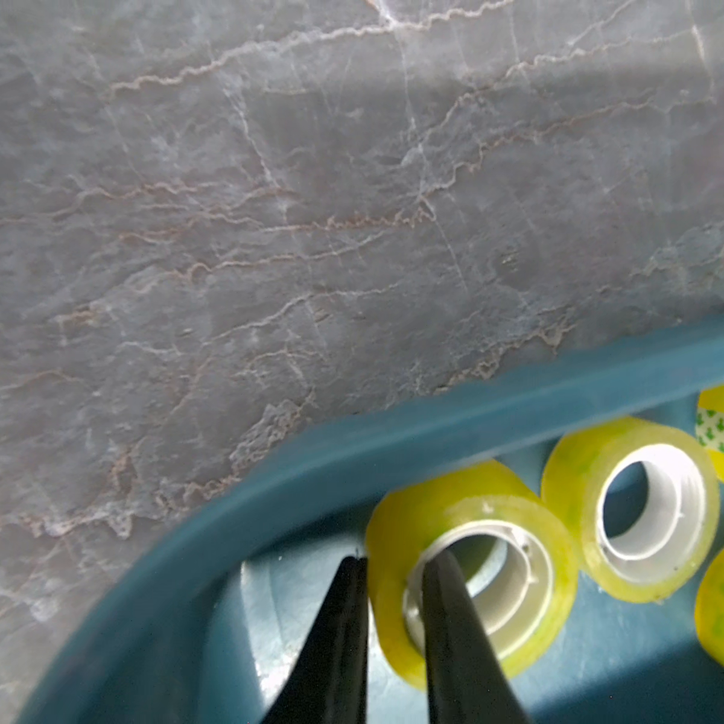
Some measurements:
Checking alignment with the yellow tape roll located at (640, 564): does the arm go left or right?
right
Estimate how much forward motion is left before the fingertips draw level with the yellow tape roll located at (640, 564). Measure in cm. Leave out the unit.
1.6
